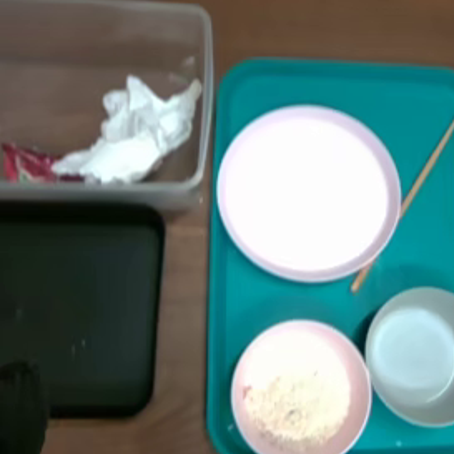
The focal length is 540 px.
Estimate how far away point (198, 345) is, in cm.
50.5
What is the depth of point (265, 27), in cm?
62.7
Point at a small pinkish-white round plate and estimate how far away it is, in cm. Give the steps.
Location: (308, 173)
Opposite edges: (217, 194), (399, 194)
Size in pixels = 399 - 217 = 182 px
Physical size ≈ 18.5 cm
Distance = focal length × physical size / size in pixels = 540 × 18.5 / 182 = 54.9 cm
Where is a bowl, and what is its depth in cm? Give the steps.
Location: (429, 348)
Opposite edges: (430, 288), (430, 426)
Size in pixels = 426 - 288 = 138 px
Physical size ≈ 12.2 cm
Distance = focal length × physical size / size in pixels = 540 × 12.2 / 138 = 47.7 cm
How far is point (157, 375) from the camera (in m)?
0.49
